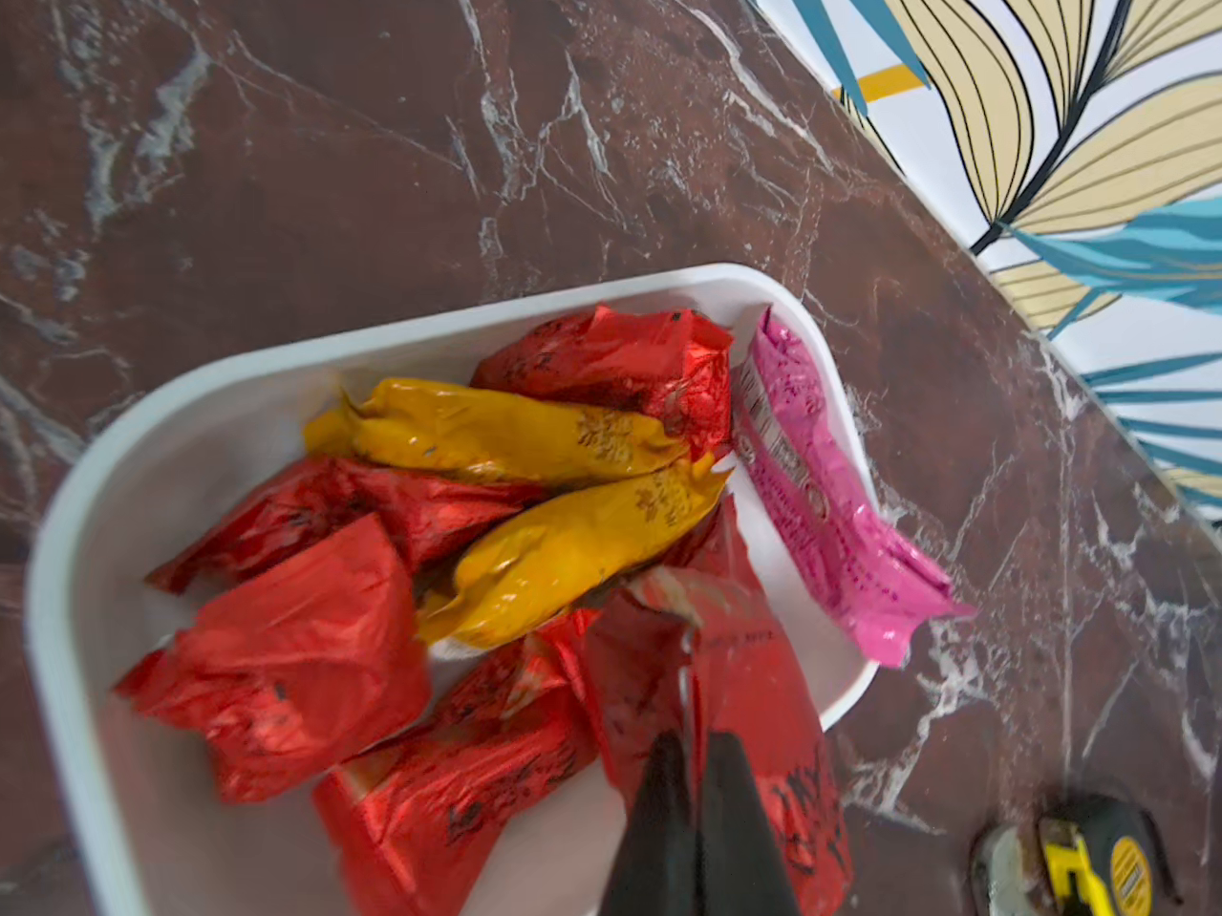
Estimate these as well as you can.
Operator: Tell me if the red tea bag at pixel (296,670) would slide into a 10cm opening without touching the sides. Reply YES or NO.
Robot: YES
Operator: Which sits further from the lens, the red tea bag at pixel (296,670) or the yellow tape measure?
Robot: yellow tape measure
